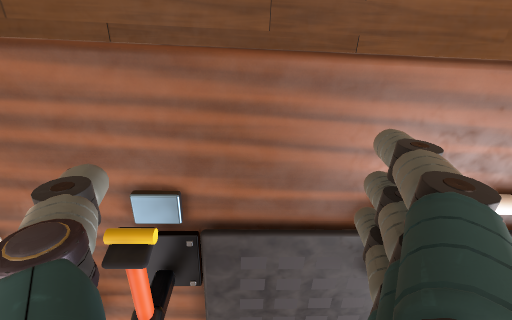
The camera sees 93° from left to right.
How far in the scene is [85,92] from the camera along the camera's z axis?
0.338m

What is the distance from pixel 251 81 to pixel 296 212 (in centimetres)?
23.9

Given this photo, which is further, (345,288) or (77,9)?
(77,9)

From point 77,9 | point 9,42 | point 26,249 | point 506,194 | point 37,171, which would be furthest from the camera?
point 77,9

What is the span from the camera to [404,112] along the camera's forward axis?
371 millimetres

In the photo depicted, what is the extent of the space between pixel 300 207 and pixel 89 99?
0.367 m

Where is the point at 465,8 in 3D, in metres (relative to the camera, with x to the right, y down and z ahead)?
(0.839, -0.607, 0.978)

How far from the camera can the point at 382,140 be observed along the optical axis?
0.596 ft

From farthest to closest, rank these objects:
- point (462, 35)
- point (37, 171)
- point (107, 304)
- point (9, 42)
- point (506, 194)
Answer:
point (462, 35) → point (107, 304) → point (506, 194) → point (37, 171) → point (9, 42)

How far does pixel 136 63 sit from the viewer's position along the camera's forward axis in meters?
0.326

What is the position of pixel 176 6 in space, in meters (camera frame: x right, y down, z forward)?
(-0.303, -0.585, 0.931)

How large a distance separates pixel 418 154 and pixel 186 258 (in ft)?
1.397

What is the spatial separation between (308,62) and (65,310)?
342mm

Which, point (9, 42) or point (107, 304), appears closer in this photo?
point (9, 42)

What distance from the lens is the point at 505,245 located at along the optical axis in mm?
73

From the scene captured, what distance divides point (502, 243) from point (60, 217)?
185 mm

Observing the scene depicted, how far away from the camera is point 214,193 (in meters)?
0.415

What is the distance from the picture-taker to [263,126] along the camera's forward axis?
14.57 inches

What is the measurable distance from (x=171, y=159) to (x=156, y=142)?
0.034 meters

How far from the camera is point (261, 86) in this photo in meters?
0.346

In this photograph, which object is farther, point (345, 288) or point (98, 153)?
point (345, 288)

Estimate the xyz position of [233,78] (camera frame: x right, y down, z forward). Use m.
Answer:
(-0.031, -0.113, 0.340)

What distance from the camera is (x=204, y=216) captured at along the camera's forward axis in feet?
1.422
